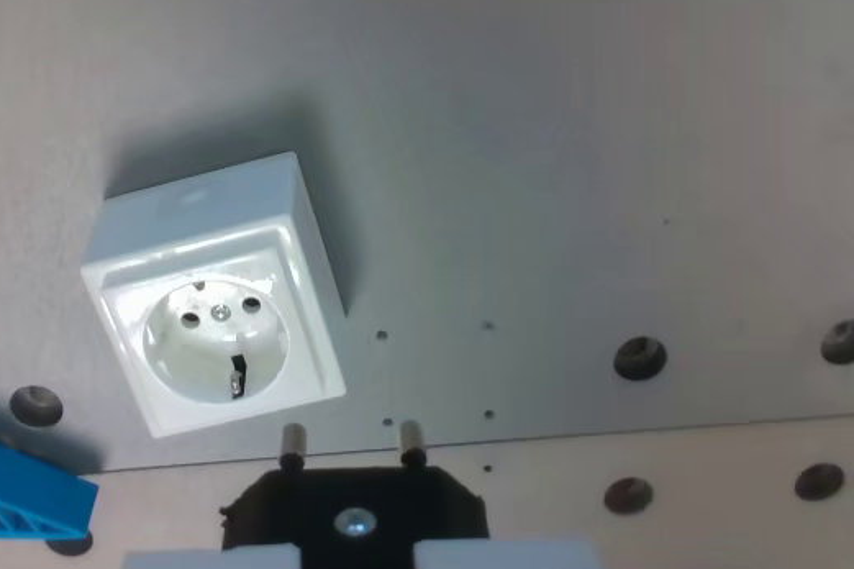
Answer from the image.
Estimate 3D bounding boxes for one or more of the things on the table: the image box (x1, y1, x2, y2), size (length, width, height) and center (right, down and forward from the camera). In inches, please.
- white power socket: [82, 152, 346, 436], [2.5, 2.4, 2.0], [-2.4, 0.0, 11.6] in

